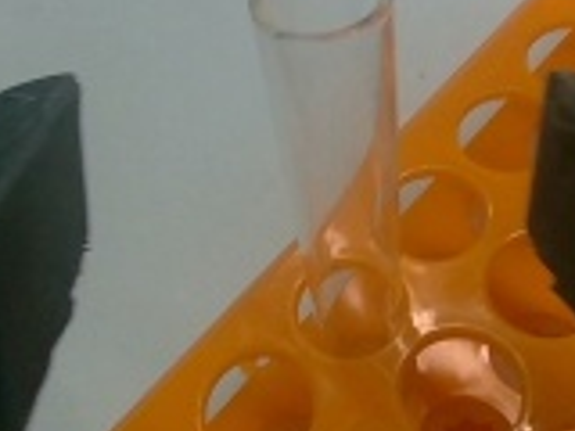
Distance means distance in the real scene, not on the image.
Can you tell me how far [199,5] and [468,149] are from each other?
0.141m

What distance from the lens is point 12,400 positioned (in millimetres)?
76

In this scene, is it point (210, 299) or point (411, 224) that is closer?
point (411, 224)

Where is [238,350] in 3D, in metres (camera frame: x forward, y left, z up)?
(0.134, 0.008, -0.022)

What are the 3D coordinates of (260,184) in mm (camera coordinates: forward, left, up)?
(213, 8, 9)

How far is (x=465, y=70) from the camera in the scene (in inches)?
6.17

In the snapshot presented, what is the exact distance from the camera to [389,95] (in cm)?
8.8

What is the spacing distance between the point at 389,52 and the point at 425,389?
6.4 centimetres

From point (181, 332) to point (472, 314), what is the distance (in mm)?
87

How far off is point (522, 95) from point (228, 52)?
11.7 centimetres

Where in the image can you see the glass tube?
(339, 127)

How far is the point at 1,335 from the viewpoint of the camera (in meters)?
0.073

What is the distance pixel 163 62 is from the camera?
24.8 centimetres

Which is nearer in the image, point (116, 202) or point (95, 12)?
point (116, 202)

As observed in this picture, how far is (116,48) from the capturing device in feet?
0.840

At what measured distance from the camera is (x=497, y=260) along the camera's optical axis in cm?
13.3

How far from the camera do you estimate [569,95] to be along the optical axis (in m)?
0.089

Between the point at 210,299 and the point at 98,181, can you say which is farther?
the point at 98,181
